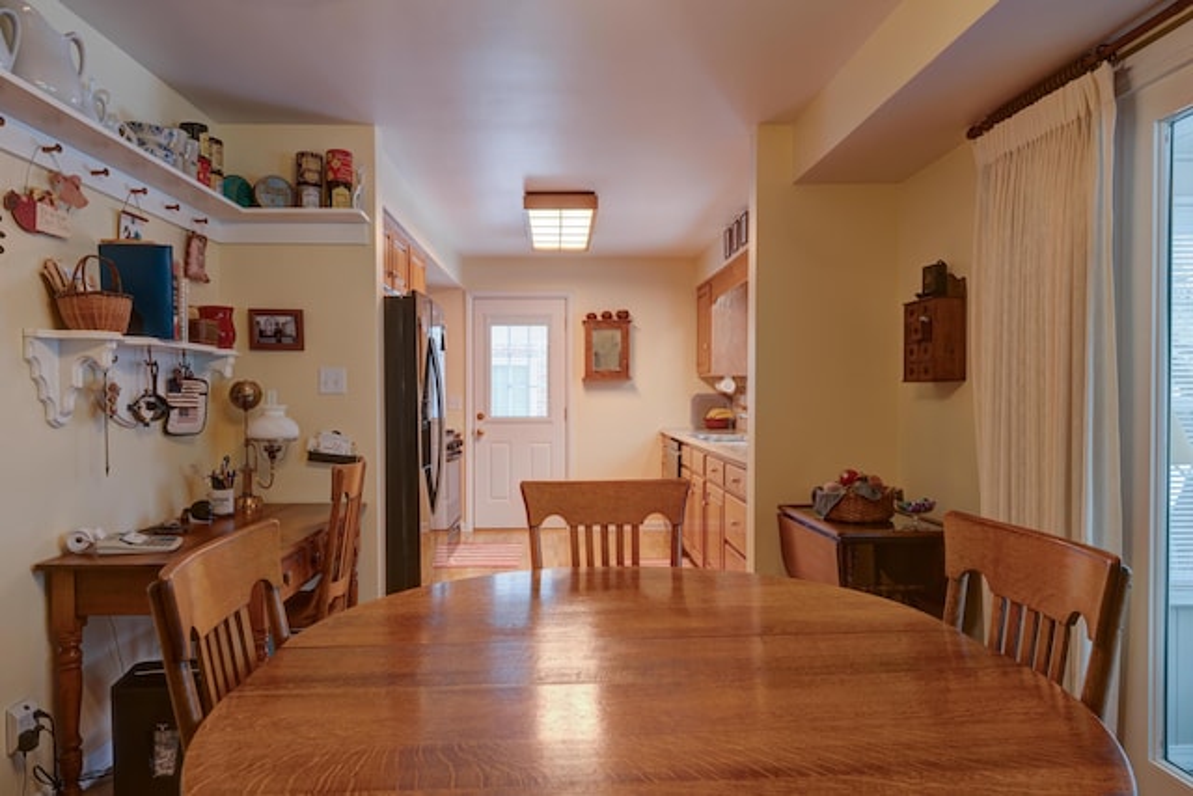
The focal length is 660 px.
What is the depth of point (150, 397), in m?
2.25
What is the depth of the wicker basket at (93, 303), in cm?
184.3
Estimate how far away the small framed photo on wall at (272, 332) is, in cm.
277.0
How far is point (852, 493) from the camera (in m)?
2.53
